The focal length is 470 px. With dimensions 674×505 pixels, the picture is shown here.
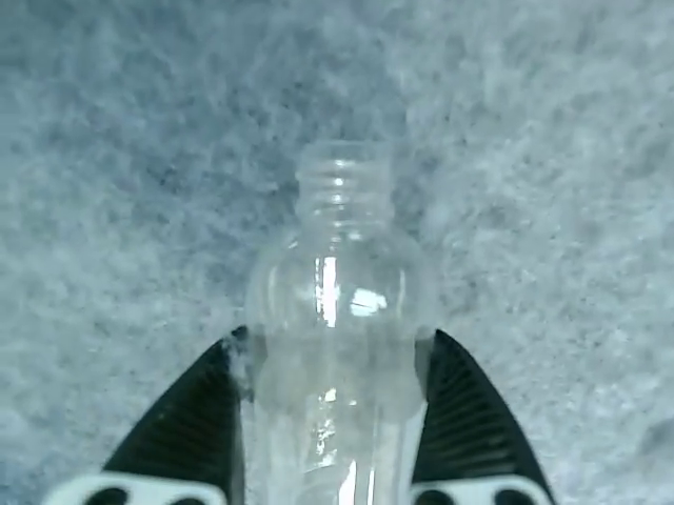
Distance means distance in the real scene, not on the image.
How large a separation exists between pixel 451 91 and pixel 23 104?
0.097 metres

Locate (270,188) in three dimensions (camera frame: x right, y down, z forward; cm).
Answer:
(-1.9, -1.5, 11.3)

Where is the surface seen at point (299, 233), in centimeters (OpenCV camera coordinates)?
(-1.2, -0.5, 11.3)

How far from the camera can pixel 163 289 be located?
0.429 feet

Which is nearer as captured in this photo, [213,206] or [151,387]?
[213,206]

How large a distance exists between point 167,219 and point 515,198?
3.33 inches

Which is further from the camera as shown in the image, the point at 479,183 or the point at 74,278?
the point at 74,278

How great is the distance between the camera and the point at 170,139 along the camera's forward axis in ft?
0.360

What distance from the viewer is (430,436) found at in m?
0.089

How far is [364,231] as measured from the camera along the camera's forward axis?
0.109m

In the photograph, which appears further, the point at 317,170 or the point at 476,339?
the point at 476,339

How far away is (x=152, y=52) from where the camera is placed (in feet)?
0.331

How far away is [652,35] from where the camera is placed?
92 mm

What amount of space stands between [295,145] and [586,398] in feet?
0.350

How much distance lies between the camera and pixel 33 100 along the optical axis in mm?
108

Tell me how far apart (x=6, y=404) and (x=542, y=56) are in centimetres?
18.9

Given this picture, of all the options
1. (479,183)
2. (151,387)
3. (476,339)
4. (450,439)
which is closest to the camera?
(450,439)

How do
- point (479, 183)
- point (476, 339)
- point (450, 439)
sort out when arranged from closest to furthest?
1. point (450, 439)
2. point (479, 183)
3. point (476, 339)

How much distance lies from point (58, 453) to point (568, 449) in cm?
17.2

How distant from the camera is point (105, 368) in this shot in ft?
0.483

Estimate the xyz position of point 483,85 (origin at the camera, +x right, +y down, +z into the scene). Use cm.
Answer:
(2.8, -3.5, 9.9)

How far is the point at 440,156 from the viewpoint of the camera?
0.106 m

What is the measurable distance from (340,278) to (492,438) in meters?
0.048
